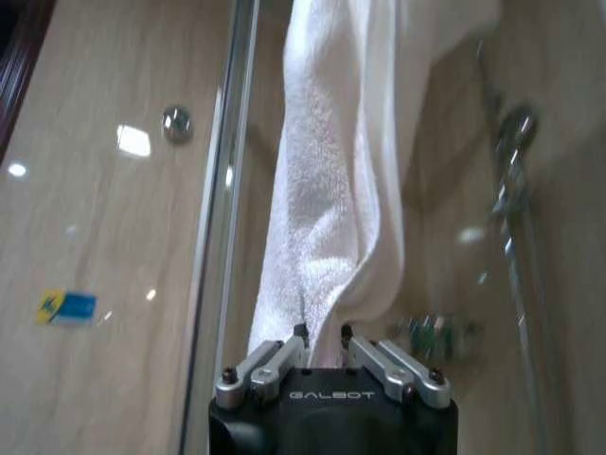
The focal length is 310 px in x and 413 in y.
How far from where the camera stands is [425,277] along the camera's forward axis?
3.732ft

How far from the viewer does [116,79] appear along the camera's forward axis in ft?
3.080

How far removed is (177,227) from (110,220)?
0.560ft

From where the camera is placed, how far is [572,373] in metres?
0.682

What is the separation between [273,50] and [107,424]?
1000 millimetres

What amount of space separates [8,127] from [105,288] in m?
0.407

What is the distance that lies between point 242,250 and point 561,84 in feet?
2.975

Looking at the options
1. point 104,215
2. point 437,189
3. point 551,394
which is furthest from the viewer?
point 437,189

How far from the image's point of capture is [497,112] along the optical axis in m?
0.969

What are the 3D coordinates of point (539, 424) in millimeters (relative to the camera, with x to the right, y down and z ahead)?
(528, 340, 722)

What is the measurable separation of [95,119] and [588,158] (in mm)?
1274

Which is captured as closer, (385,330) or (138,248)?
(138,248)

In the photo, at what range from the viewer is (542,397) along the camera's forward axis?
72.3 centimetres

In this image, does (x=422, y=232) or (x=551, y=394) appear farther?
(x=422, y=232)

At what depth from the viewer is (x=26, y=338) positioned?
70.8 centimetres

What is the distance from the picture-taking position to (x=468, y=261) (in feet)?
3.239

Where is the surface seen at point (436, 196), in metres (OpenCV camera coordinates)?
(0.469, -0.093, 1.169)

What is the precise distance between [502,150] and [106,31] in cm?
124.0

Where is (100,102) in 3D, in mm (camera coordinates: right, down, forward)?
(-621, -279, 903)

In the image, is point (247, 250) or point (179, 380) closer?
point (179, 380)

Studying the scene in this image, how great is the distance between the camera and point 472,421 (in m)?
0.894

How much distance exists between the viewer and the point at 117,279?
2.630ft

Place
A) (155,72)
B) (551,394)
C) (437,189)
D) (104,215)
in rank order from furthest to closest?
(437,189) > (155,72) > (104,215) > (551,394)
